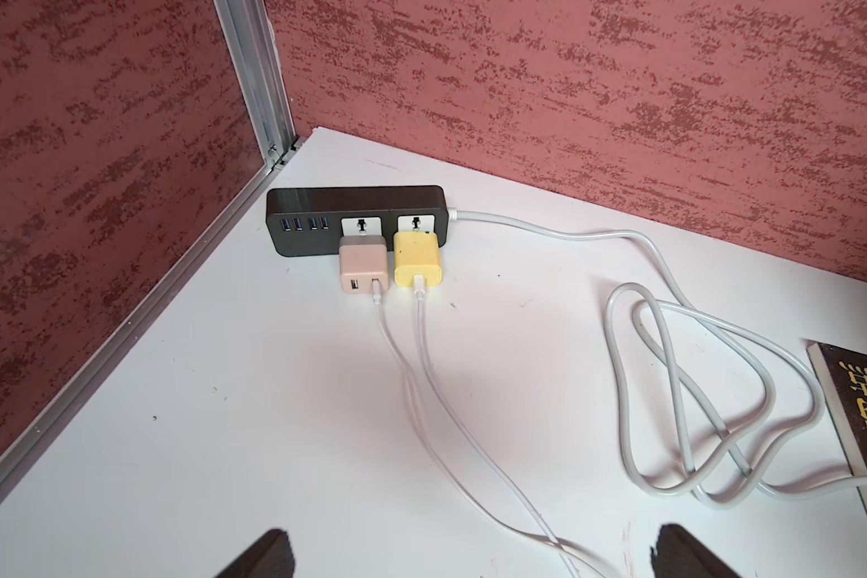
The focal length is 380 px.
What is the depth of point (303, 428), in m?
0.275
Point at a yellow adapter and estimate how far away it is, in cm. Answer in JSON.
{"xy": [416, 244], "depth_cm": 35.0}
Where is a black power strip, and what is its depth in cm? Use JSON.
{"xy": [312, 216], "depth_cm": 32.5}
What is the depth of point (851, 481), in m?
0.303
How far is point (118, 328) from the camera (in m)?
0.344
